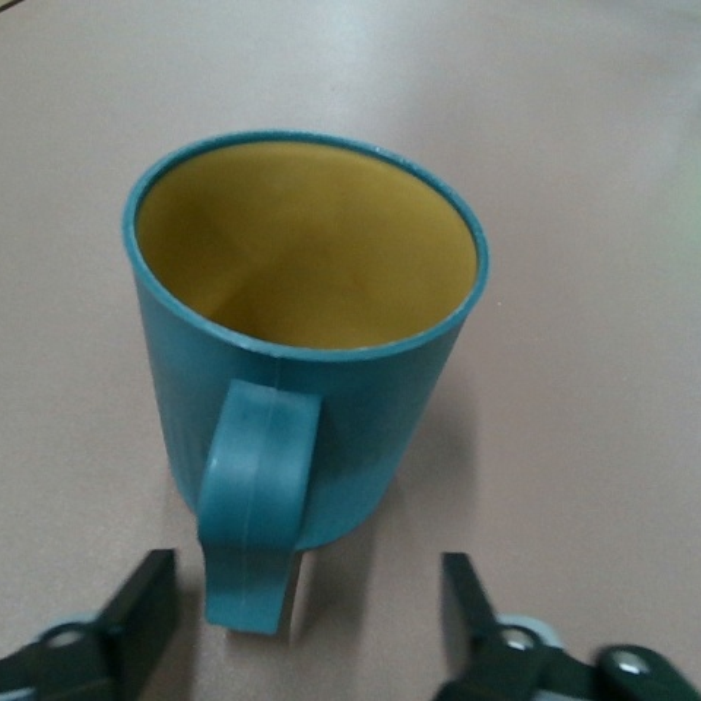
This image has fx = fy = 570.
* **tool tip to the cup @ (307,329):** 8 centimeters
